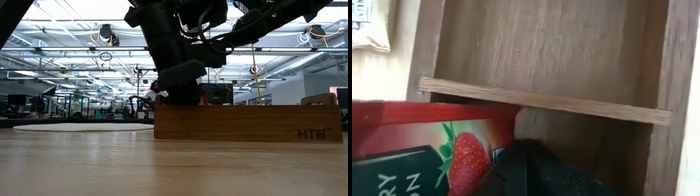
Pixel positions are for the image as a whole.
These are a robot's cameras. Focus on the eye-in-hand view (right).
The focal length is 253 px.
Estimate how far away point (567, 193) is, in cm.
6.1
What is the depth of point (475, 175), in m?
0.081
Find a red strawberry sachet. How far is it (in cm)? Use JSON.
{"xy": [415, 158], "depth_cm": 6.3}
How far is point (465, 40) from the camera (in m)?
0.115
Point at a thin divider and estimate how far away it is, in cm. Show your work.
Pixel: (542, 100)
Opposite edges: (419, 83), (670, 118)
Apparent size = √((670 - 419)² + (118 - 83)²) = 253 px
Actual size ≈ 8.6 cm
Distance from the camera = focal length × actual size / apparent size = 253 × 8.6 / 253 = 8.6 cm
